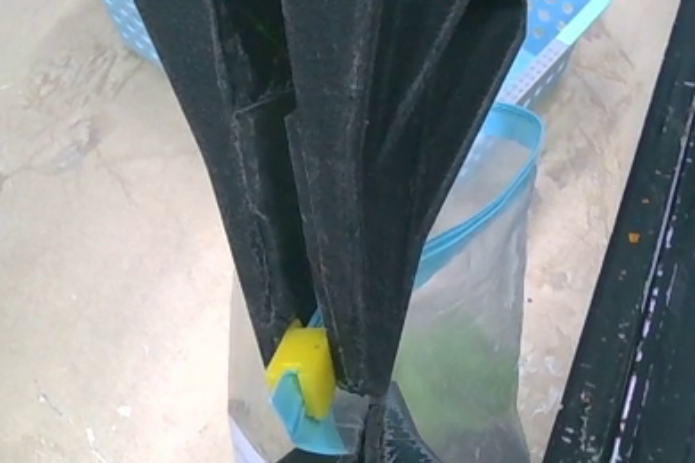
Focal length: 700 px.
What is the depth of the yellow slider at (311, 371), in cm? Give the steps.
Real size ≈ 1.1 cm
Endpoints: (274, 352), (335, 383)
Size in the image = sqrt((335 - 274)^2 + (383 - 352)^2) = 68 px
Distance = focal length * real size / size in the image = 700 * 1.1 / 68 = 11.3 cm
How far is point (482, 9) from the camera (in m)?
0.128
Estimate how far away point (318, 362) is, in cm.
10.7
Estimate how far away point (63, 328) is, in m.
0.411
